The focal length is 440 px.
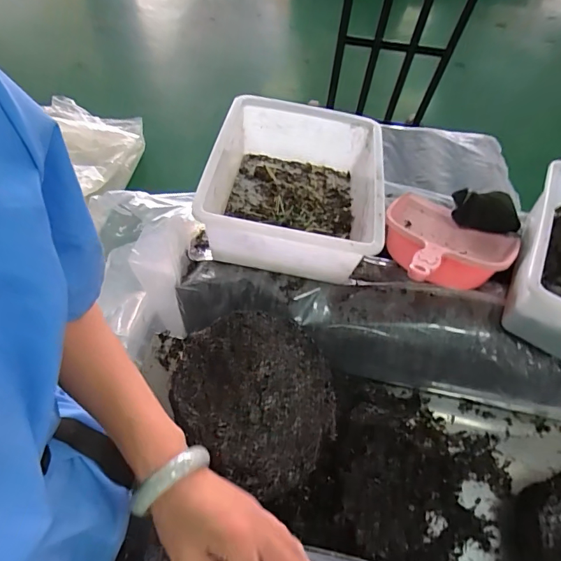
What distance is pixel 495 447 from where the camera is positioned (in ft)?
2.421

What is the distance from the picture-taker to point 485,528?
2.168 feet

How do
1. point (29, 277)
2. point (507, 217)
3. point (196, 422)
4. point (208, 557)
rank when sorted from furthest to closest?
point (507, 217)
point (196, 422)
point (208, 557)
point (29, 277)

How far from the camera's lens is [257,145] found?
0.881m

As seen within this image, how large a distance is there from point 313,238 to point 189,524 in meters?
0.396

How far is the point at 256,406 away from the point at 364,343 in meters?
0.254

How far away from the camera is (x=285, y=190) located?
82.8 cm

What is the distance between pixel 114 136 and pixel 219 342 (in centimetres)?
165.0

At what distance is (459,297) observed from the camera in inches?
27.90

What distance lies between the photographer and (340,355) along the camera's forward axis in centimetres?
72.2

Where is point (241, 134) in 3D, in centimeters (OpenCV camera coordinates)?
(-7.7, -28.6, 86.9)

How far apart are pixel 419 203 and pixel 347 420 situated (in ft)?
1.416

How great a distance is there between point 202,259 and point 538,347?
0.539 m

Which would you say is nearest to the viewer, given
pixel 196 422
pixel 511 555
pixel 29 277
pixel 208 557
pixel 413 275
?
pixel 29 277

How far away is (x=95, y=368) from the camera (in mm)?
361

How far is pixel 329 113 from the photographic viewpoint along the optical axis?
2.723 feet

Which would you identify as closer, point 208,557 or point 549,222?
point 208,557

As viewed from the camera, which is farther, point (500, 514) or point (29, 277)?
point (500, 514)

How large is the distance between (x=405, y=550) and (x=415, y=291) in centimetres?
38.0

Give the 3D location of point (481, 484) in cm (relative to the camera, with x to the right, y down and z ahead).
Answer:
(32.3, 32.8, 70.0)

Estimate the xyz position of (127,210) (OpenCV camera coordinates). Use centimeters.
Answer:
(-40.9, -18.7, 115.2)

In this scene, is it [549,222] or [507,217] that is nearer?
[549,222]

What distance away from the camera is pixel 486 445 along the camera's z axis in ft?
2.428
